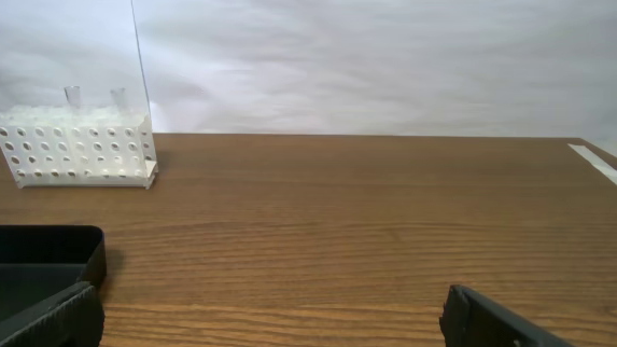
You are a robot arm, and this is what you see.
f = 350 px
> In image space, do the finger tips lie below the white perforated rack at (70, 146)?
yes
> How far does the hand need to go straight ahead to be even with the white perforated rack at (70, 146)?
31.6 centimeters
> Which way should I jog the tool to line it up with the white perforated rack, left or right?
left
